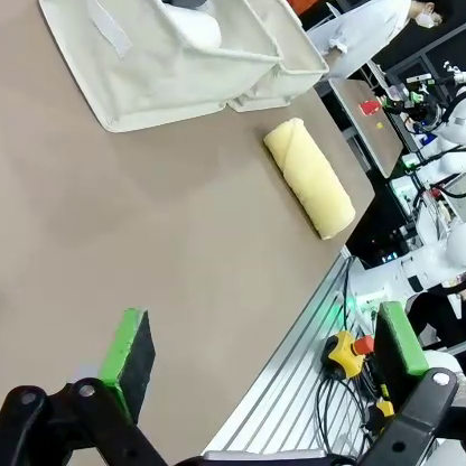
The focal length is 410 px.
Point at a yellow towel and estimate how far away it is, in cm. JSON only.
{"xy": [299, 158], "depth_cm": 68.5}
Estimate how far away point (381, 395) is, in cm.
90.0
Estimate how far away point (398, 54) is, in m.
4.178
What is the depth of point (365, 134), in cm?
218.3
